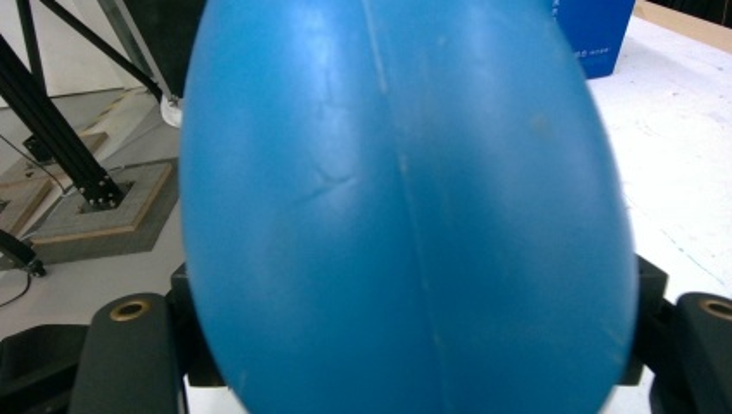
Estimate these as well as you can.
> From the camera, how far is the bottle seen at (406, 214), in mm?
49mm
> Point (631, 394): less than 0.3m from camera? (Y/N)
Y
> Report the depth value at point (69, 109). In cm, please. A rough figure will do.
238cm
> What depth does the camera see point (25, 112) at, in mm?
1205mm
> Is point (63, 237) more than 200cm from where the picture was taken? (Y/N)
N
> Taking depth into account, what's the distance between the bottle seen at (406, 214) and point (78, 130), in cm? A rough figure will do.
265cm
